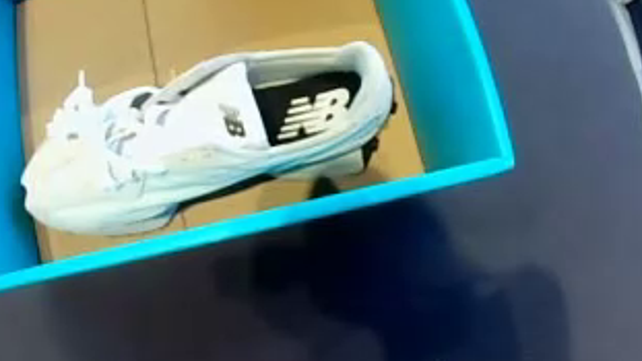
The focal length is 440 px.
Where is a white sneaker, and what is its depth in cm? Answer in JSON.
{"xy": [203, 139], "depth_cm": 25.2}
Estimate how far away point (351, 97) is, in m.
0.311
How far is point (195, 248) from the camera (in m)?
0.362
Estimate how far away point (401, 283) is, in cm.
36.3
